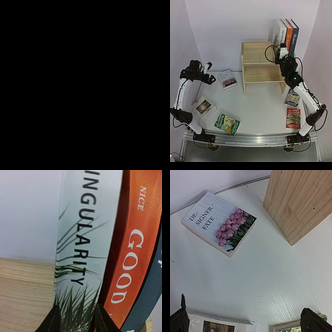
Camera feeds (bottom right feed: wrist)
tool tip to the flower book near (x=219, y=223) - 37.5cm.
